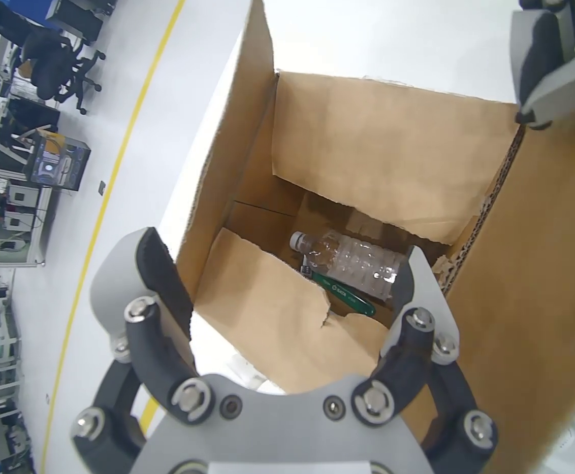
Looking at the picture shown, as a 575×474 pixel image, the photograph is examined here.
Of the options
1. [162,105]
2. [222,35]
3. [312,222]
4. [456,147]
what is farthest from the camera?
[162,105]

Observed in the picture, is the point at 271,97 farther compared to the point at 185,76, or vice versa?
the point at 185,76

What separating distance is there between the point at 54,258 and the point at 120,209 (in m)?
1.476

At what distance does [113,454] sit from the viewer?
0.182 feet

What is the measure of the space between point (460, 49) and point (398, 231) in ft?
0.882

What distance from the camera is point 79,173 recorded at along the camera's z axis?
227.3cm

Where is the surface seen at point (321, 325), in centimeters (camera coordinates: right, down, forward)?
(3.2, 8.3, 22.8)

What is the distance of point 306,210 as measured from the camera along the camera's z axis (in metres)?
0.413

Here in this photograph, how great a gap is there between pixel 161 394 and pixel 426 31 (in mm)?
504

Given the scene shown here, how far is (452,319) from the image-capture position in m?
0.086

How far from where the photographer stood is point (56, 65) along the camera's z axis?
2.067 m

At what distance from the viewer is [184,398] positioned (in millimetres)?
57

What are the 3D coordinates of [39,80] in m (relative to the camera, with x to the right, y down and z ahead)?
(-2.383, -1.502, 2.084)

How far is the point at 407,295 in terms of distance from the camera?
0.321 ft

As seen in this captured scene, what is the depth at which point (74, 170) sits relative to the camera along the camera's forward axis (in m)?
2.238

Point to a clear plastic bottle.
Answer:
(355, 265)

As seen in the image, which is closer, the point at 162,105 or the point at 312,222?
the point at 312,222

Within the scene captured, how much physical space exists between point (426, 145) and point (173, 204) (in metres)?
0.569
